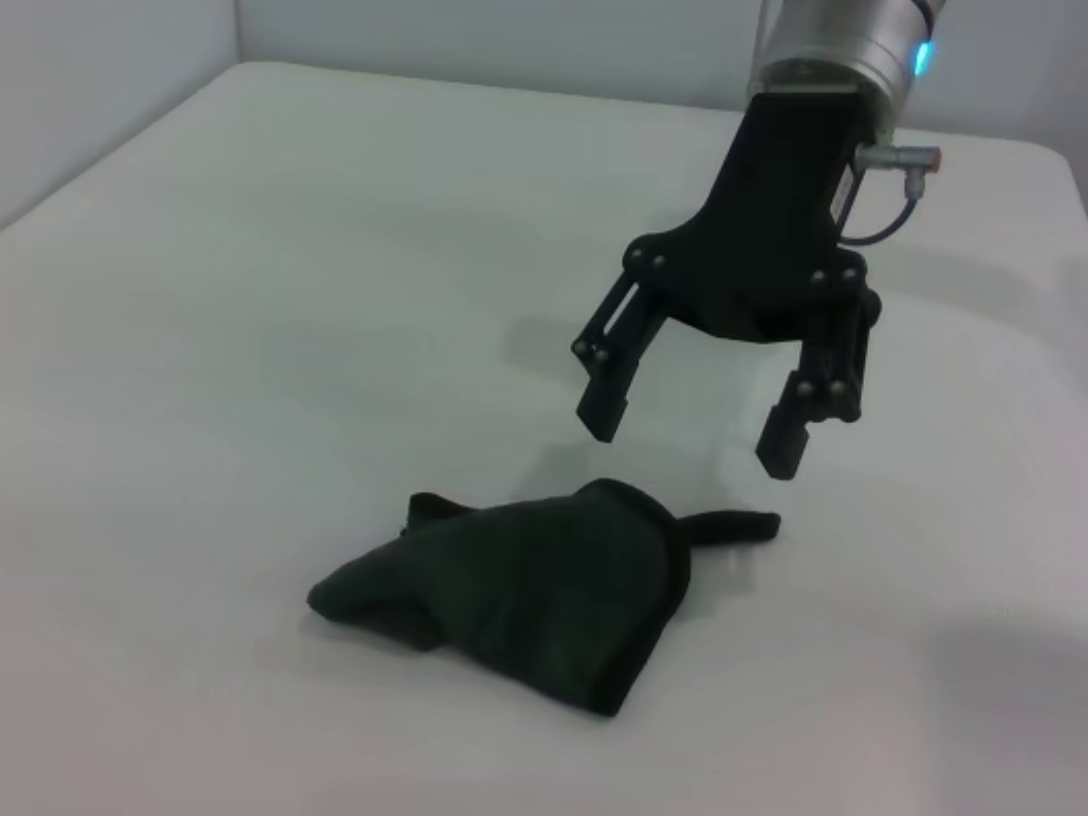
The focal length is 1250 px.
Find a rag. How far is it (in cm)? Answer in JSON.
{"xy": [522, 590], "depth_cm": 44.0}
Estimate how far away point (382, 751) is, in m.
0.406
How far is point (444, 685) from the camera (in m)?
0.430
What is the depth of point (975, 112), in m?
0.868
